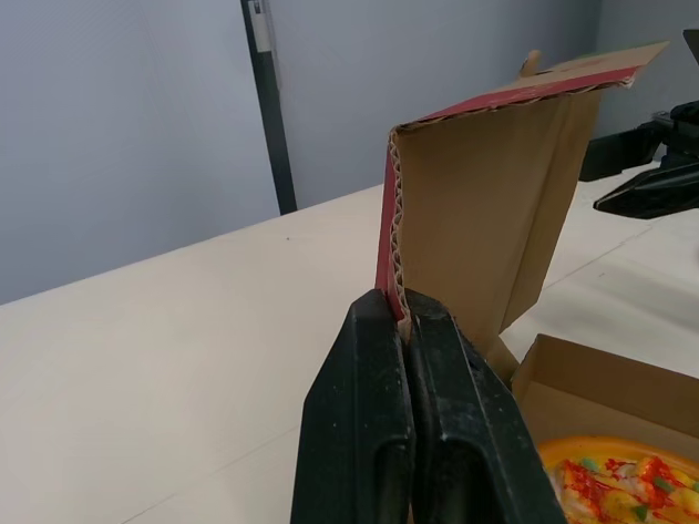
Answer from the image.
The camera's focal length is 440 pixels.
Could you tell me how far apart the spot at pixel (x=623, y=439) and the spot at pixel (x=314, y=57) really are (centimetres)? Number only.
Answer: 77
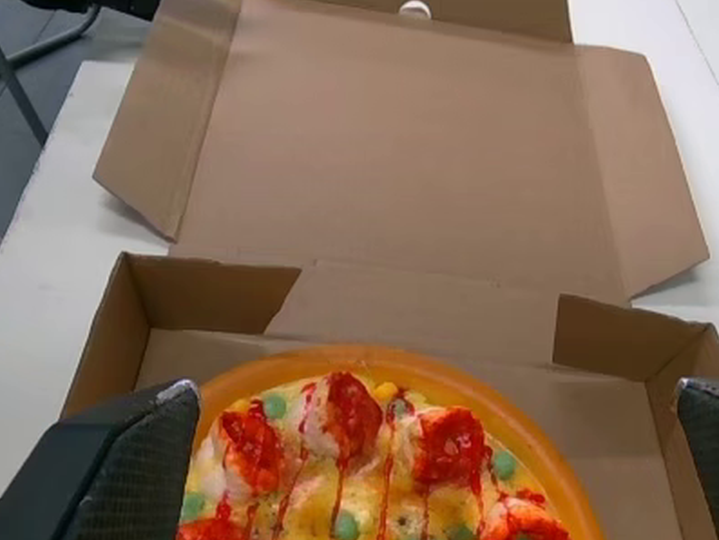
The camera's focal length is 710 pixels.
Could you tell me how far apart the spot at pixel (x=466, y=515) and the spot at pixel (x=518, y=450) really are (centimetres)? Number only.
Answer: 4
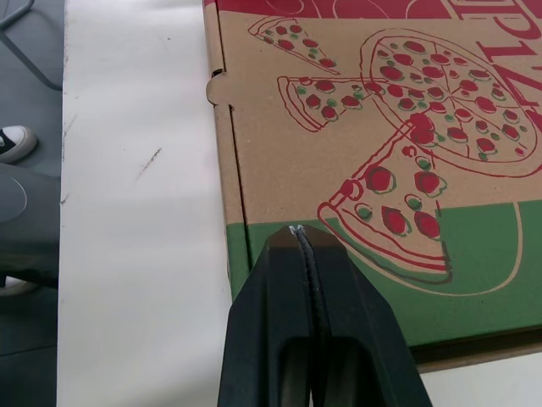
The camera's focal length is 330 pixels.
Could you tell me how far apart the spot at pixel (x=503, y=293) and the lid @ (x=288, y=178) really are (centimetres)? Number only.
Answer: 8
